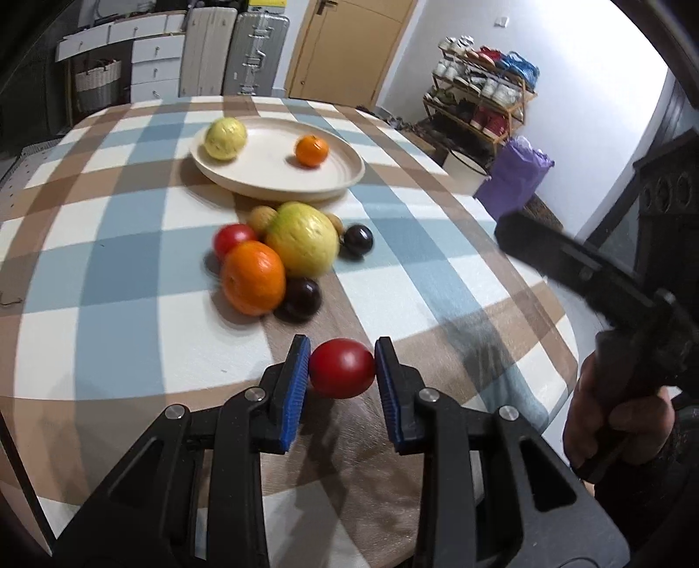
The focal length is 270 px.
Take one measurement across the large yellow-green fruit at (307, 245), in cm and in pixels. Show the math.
Physical span ≈ 5.2 cm
Edge pixels: (280, 207), (326, 272)
Apparent span = √((326 - 280)² + (272 - 207)²) = 80 px
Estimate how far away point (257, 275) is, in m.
0.14
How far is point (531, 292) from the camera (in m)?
0.29
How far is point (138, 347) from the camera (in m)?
0.12
